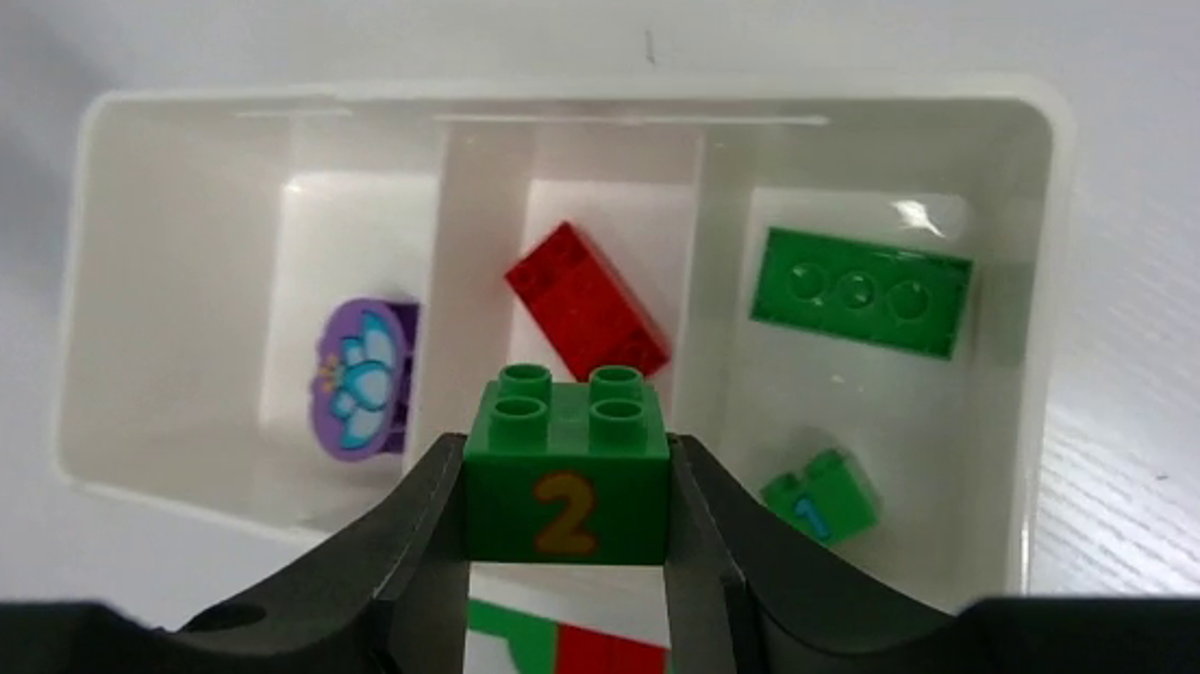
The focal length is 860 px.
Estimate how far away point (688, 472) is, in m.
0.122
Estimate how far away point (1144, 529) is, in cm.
25.2
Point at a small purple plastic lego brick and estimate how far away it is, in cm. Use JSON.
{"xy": [361, 385], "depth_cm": 32.3}
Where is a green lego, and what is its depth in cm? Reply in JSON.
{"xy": [564, 468], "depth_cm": 12.9}
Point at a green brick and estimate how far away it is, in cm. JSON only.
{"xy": [831, 505], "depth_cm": 25.5}
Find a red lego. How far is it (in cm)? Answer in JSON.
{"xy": [570, 288], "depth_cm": 30.0}
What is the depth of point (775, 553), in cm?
9.1
